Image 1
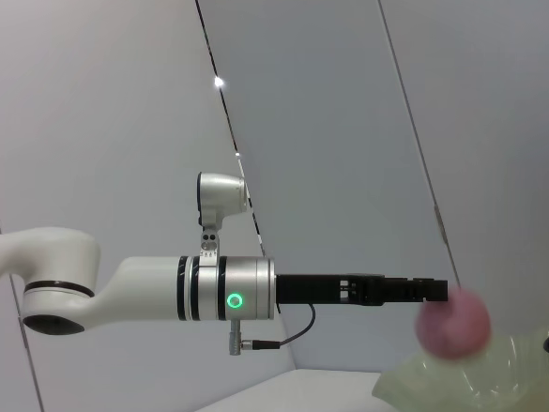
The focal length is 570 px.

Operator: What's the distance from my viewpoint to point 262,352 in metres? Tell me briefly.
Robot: Somewhere near 0.965 m.
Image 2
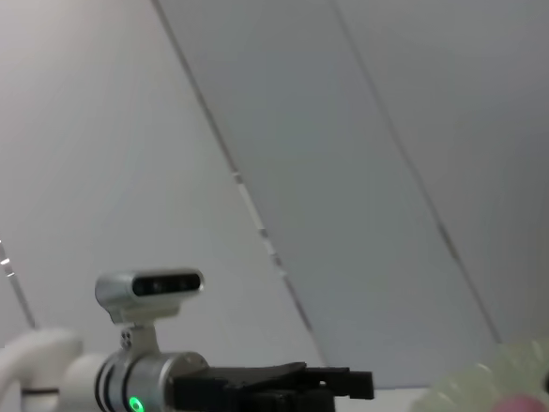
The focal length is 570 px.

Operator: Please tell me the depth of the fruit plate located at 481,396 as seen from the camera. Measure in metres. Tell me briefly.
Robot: Looks like 0.602 m.
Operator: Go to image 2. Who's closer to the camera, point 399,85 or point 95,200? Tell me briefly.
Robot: point 399,85
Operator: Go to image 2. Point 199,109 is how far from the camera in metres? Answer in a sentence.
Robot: I'd say 1.038 m.
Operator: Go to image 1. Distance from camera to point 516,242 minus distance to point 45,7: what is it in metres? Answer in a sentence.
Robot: That's about -0.287 m.
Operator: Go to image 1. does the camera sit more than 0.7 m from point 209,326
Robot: yes
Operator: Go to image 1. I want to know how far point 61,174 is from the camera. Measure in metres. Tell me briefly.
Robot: Around 0.852 m.
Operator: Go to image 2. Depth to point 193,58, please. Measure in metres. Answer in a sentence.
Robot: The camera is 1.010 m from point 193,58.
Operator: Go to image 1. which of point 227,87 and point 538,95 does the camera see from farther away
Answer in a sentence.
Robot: Point 227,87 is farther.
